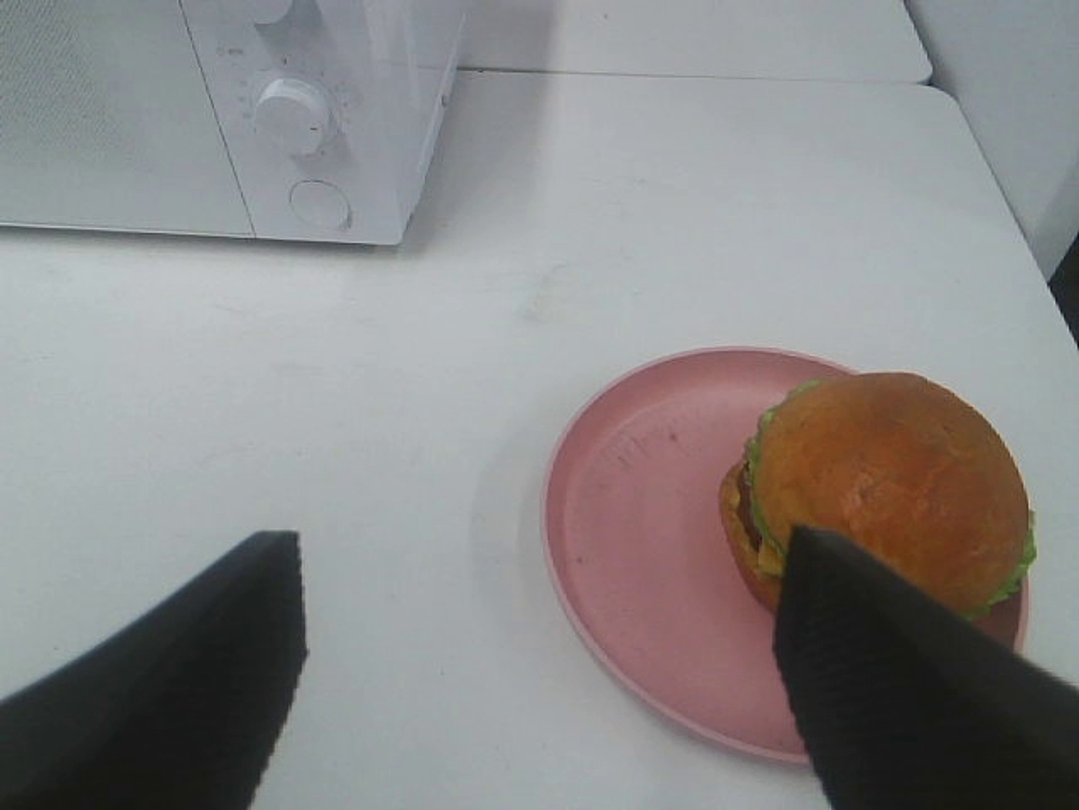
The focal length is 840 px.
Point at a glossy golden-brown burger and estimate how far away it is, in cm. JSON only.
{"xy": [885, 490], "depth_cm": 29.5}
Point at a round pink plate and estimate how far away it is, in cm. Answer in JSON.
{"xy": [649, 508], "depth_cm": 41.2}
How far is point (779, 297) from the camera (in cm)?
51.8
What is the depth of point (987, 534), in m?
0.28
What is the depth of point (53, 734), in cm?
6.9
